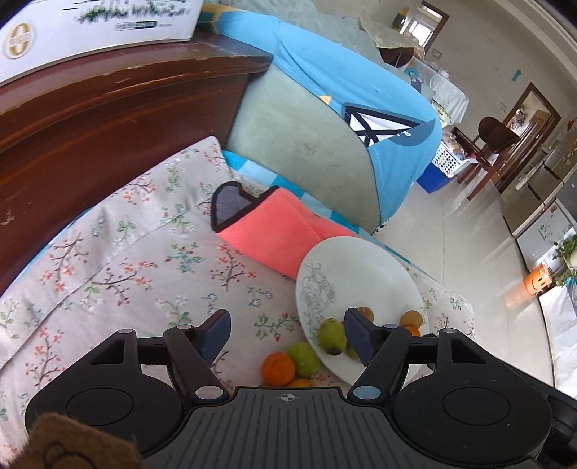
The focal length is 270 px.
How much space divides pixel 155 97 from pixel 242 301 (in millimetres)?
236

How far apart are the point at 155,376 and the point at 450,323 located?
437 mm

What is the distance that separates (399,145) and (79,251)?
420 mm

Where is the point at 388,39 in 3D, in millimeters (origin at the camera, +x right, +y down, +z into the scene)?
(693, -1467, 1357)

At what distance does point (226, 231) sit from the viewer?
0.292 metres

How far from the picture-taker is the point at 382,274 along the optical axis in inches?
14.33

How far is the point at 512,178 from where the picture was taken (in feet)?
9.899

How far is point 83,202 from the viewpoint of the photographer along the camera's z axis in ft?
0.710

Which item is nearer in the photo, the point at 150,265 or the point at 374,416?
the point at 374,416

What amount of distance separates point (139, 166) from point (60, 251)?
0.138 meters

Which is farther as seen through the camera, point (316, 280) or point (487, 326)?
point (487, 326)

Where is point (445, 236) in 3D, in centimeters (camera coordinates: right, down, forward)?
(89.2, -7.4, 134.9)

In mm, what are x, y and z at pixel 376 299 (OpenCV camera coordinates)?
(115, 66, 339)

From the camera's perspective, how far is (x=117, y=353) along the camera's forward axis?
77 mm

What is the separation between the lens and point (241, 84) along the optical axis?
1.161 feet

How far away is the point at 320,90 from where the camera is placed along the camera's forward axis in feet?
1.144

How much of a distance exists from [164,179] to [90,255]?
130 millimetres

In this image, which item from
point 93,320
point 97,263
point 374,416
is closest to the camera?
point 374,416

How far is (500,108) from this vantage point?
288.1 centimetres

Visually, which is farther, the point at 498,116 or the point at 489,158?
the point at 498,116

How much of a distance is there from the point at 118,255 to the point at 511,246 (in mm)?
3001

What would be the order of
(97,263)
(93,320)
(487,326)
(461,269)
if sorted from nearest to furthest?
1. (93,320)
2. (97,263)
3. (487,326)
4. (461,269)

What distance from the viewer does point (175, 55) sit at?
20.3 centimetres
